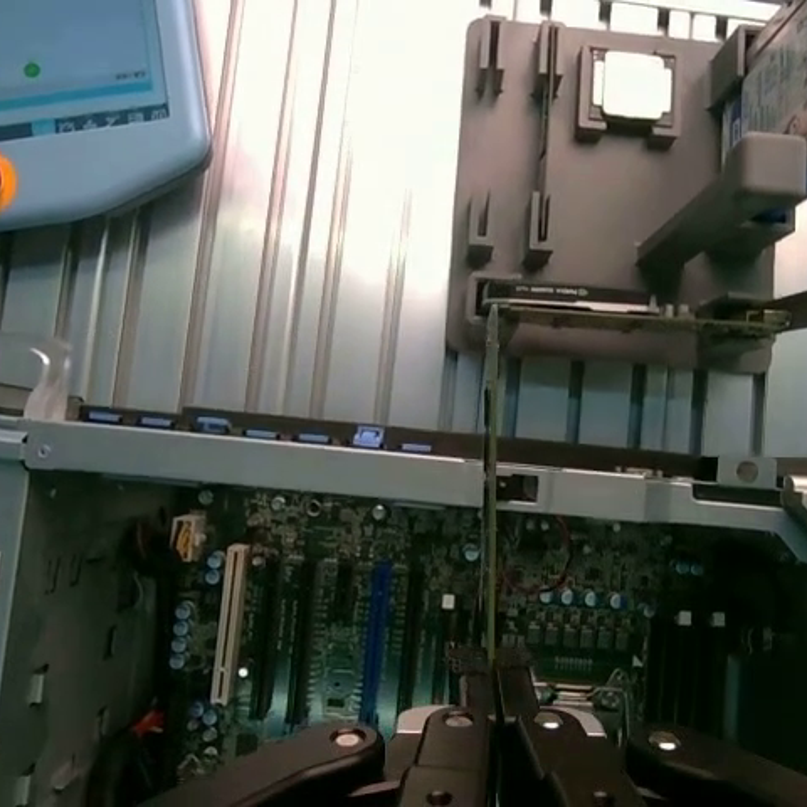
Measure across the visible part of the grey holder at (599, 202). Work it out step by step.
Physical size: about 21.4 cm
Edges: (649, 363), (669, 39)
Apparent size = sqrt((669 - 649)^2 + (363 - 39)^2) = 325 px
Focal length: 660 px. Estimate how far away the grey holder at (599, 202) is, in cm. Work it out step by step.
Distance from the camera = focal length * physical size / apparent size = 660 * 21.4 / 325 = 43.5 cm
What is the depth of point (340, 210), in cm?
41.5
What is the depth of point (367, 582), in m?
0.383
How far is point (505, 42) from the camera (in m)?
0.409
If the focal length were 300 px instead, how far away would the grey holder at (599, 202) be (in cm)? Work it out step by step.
Distance from the camera = focal length * physical size / apparent size = 300 * 21.4 / 325 = 19.8 cm
